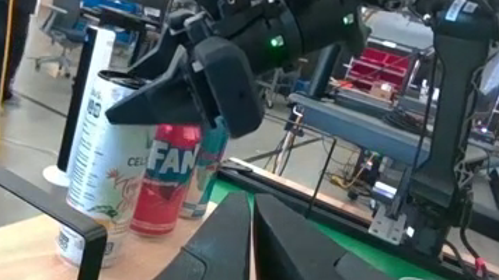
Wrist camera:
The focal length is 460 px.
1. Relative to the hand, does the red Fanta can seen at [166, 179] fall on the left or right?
left
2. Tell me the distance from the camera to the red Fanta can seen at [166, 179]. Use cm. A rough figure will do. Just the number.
42
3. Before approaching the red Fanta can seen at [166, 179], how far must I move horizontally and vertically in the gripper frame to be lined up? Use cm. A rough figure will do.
left 5 and down 13
